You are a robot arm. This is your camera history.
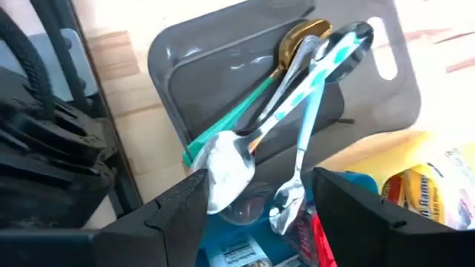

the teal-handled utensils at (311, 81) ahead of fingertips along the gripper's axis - 106 mm.
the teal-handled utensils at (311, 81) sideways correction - Right: 49 mm.
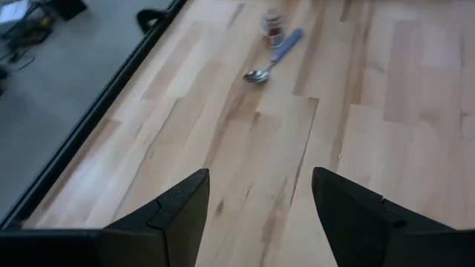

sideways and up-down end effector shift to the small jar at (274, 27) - Right: 48 mm / up: 90 mm.
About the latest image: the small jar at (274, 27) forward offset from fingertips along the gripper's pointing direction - 354 mm.
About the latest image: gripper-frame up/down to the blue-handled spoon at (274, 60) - Up: 36 mm.
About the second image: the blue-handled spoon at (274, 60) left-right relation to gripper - Right.
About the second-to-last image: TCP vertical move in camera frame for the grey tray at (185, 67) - Up.
